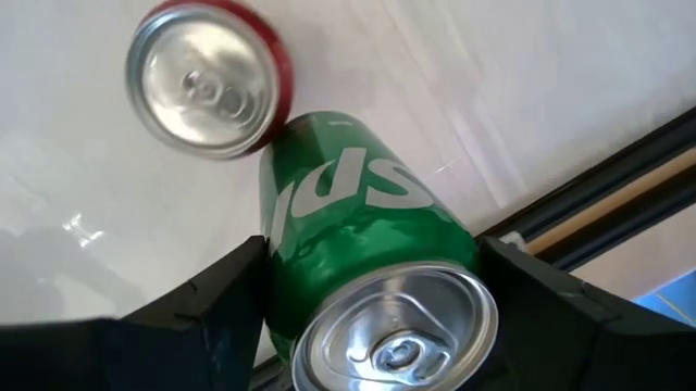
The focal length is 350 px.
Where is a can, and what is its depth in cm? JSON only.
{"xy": [383, 315], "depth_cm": 7.9}
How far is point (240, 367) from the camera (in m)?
0.07
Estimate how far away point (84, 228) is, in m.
0.27
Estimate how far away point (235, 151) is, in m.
0.14
